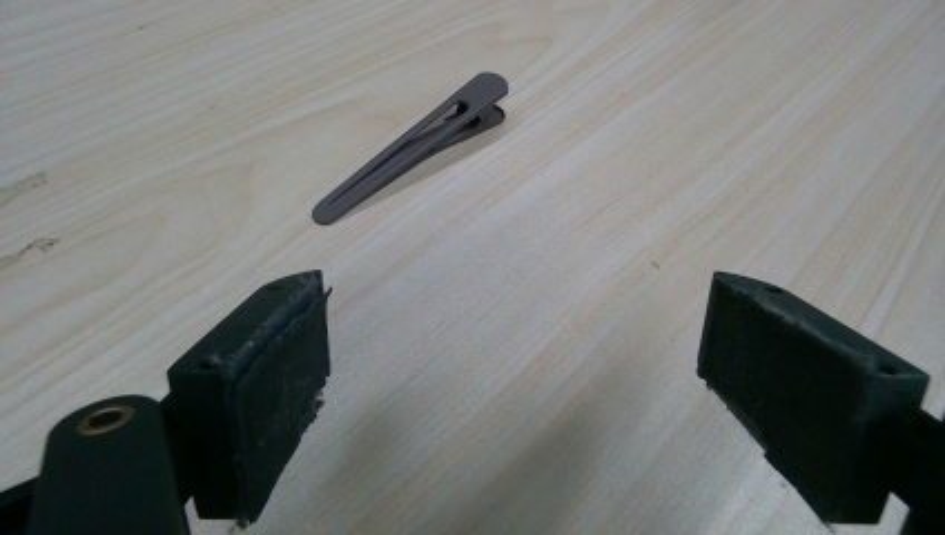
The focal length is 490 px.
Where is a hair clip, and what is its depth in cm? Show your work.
Pixel: (413, 143)
Opposite edges: (331, 224), (507, 83)
Size in pixels = sqrt((507 - 331)^2 + (224 - 83)^2) = 226 px
Physical size: about 7.6 cm
Depth = focal length * physical size / size in pixels = 490 * 7.6 / 226 = 16.5 cm
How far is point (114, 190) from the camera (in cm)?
15.2
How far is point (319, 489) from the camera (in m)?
0.111
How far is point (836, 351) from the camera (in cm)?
6.7
